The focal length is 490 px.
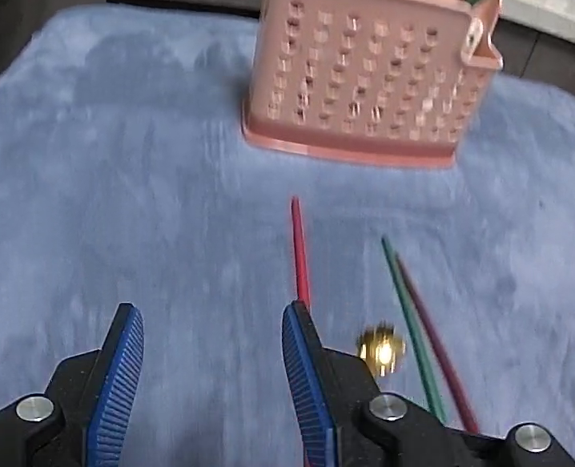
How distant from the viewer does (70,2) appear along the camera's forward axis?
645mm

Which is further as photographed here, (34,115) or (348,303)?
(34,115)

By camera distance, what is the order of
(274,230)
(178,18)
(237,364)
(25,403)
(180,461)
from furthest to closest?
(178,18)
(274,230)
(237,364)
(180,461)
(25,403)

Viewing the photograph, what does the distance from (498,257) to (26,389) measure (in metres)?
0.332

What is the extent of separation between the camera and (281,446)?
0.239m

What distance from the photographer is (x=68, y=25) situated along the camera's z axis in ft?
1.449

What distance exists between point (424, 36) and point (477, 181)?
0.154 meters

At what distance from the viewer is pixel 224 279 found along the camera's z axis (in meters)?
0.295

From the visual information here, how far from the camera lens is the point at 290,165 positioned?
374mm

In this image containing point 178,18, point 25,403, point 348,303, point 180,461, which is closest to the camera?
point 25,403

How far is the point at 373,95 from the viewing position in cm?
34.6

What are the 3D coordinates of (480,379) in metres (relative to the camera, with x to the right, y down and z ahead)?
(0.125, 0.093, 0.288)

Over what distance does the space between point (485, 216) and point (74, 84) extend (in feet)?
1.200

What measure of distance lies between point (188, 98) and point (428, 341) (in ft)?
0.891

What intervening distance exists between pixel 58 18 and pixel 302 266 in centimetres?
38.5

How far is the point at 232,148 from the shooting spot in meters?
0.373

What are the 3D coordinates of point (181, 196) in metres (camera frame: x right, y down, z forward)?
(-0.072, -0.025, 0.331)

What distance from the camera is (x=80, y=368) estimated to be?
8.9 cm

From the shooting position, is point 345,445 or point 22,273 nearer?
point 345,445

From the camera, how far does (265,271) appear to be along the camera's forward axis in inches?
12.04

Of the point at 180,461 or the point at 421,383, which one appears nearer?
the point at 180,461

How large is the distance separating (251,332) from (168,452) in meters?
0.083

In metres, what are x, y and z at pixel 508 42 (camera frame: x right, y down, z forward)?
(0.391, -0.313, 0.743)
